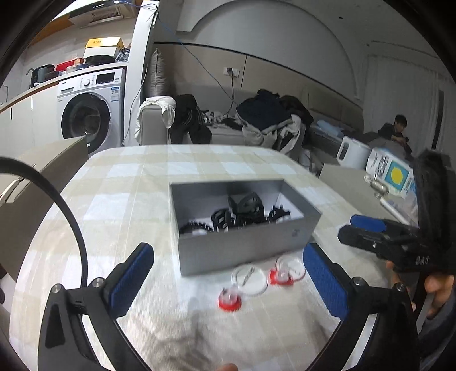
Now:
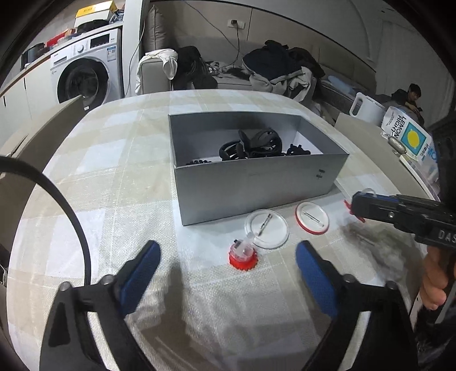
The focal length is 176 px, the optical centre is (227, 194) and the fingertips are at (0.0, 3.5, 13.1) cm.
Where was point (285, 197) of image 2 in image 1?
[266, 253]
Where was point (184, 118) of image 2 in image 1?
[182, 188]
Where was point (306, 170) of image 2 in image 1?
[283, 232]
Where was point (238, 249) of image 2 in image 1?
[226, 295]
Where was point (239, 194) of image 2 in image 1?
[227, 254]
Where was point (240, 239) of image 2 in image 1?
[227, 288]
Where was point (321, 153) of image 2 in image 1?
[298, 214]
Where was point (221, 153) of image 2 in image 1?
[213, 219]
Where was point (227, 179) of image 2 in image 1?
[217, 245]
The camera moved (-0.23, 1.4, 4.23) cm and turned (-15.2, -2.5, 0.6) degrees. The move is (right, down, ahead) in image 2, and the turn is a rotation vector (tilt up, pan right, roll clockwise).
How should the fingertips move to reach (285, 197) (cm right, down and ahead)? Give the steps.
In image 1: (266, 253)
Lens distortion: small
Without the rotation = (266, 253) rotated by (15.2, 2.5, -0.6) degrees = (272, 204)
Shift in x = 272 − 285 = -13 px
Pixels from centre = 272 − 227 = 45 px
Depth = (focal length × move right − pixels from centre × move ahead) / shift = (176 × (-0.23) − 45 × 4.23) / (-13) = (-40.48 − 190.35) / (-13) = -230.83 / (-13) = 17.8 cm
Right of the camera ≈ 6.1 cm
Down from the camera ≈ 0.3 cm
Offset = (right, down, depth) − fingertips = (6.1, 0.3, 17.8) − (0.0, 3.5, 13.1) = (6.1, -3.2, 4.7) cm
Between the fingers? no
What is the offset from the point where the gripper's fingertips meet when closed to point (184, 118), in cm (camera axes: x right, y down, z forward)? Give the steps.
In image 1: (182, 188)
Lens distortion: too large to triangulate
Depth by eye ≈ 17.5 cm
Right of the camera ≈ -4.7 cm
Down from the camera ≈ -8.3 cm
Offset = (right, down, depth) − fingertips = (-4.7, -8.3, 17.5) − (0.0, 3.5, 13.1) = (-4.7, -11.8, 4.4) cm
Between the fingers? no
